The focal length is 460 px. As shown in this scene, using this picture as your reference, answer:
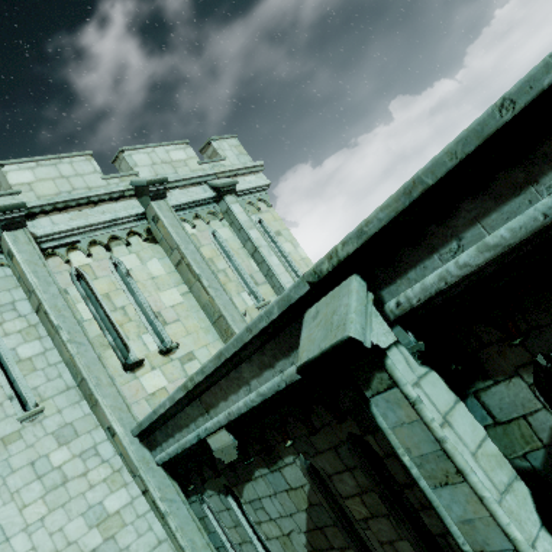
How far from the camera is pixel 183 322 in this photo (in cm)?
1062

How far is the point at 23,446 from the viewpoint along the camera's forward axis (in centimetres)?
725

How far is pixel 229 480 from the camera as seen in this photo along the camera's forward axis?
22.8ft

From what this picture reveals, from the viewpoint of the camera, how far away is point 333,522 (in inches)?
225

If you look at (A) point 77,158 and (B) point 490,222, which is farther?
(A) point 77,158

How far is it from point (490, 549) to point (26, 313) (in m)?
8.30

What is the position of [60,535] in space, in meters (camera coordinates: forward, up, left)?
(6.76, -4.21, 3.50)

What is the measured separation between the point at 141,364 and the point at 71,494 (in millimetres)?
2889

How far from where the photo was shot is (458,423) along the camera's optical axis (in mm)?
4060

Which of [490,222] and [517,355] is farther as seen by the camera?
[517,355]

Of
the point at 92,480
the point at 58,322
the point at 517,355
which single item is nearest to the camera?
the point at 517,355

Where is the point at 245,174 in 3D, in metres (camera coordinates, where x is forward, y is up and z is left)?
(14.65, 3.06, 1.03)

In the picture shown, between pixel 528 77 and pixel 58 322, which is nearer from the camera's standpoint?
pixel 528 77

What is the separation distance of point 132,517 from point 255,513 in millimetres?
2410

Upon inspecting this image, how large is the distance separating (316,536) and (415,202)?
4646 millimetres

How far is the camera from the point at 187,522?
7627 mm

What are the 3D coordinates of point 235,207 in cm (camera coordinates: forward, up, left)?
(1339, 189, 123)

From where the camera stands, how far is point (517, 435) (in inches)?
158

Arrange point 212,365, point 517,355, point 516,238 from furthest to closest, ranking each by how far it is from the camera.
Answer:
point 212,365, point 517,355, point 516,238

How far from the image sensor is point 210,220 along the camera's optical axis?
13.0m

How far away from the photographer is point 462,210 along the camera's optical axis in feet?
12.0

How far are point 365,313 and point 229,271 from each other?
8527 mm

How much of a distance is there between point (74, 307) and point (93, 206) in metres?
2.70
